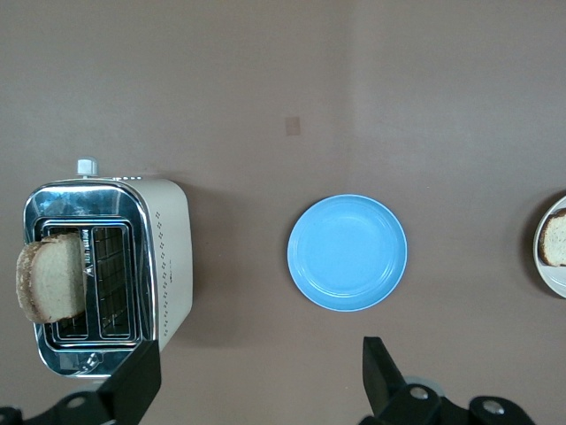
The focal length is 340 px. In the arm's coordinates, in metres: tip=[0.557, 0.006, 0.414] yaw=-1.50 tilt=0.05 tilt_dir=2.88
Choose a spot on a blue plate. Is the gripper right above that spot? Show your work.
Blue plate: pixel (347, 250)
Where the gripper would land: (283, 219)
Error right in the picture ~ 0.106 m
Error up in the picture ~ -0.054 m
Picture right, in the arm's axes = (cos(yaw), sin(yaw)) = (cos(-1.50), sin(-1.50)) = (0.071, -0.997)
Picture up, in the arm's axes = (-sin(yaw), cos(yaw)) = (0.997, 0.071)
Move = error right * picture right + error up * picture up = 0.106 * (0.071, -0.997) + (-0.054) * (0.997, 0.071) = (-0.046, -0.110) m
Goal = tip + move = (0.557, 0.006) + (-0.046, -0.110) = (0.511, -0.104) m
Distance to move = sqrt((-0.046)**2 + (-0.110)**2) = 0.119 m
Lined up (within 0.02 m)? 0.119 >= 0.02, so no
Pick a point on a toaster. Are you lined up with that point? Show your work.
Toaster: pixel (130, 221)
Where the gripper would land: (283, 219)
Error right in the picture ~ -0.174 m
Error up in the picture ~ 0.027 m
Picture right, in the arm's axes = (cos(yaw), sin(yaw)) = (cos(-1.50), sin(-1.50)) = (0.071, -0.997)
Picture up, in the arm's axes = (-sin(yaw), cos(yaw)) = (0.997, 0.071)
Move = error right * picture right + error up * picture up = -0.174 * (0.071, -0.997) + 0.027 * (0.997, 0.071) = (0.015, 0.175) m
Goal = tip + move = (0.557, 0.006) + (0.015, 0.175) = (0.572, 0.181) m
Distance to move = sqrt(0.015**2 + 0.175**2) = 0.176 m
Lined up (within 0.02 m)? 0.176 >= 0.02, so no
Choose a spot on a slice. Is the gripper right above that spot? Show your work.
Slice: pixel (49, 282)
Where the gripper would land: (283, 219)
Error right in the picture ~ -0.260 m
Error up in the picture ~ -0.036 m
Picture right, in the arm's axes = (cos(yaw), sin(yaw)) = (cos(-1.50), sin(-1.50)) = (0.071, -0.997)
Picture up, in the arm's axes = (-sin(yaw), cos(yaw)) = (0.997, 0.071)
Move = error right * picture right + error up * picture up = -0.260 * (0.071, -0.997) + (-0.036) * (0.997, 0.071) = (-0.054, 0.257) m
Goal = tip + move = (0.557, 0.006) + (-0.054, 0.257) = (0.503, 0.263) m
Distance to move = sqrt((-0.054)**2 + 0.257**2) = 0.263 m
Lined up (within 0.02 m)? 0.263 >= 0.02, so no
